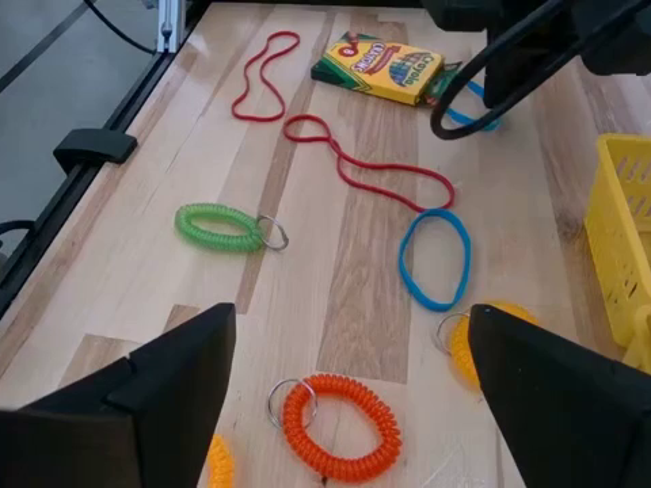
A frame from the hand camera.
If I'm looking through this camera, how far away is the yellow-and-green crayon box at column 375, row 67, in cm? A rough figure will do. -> Roughly 37cm.
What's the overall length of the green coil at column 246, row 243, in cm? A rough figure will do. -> Roughly 6cm.
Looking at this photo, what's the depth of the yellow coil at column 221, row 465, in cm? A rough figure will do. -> Roughly 20cm.
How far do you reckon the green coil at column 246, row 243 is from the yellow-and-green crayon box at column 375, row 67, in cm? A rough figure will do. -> Roughly 20cm.
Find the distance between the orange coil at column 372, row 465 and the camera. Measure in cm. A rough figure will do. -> Roughly 19cm.
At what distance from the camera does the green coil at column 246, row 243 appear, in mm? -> Roughly 274mm.
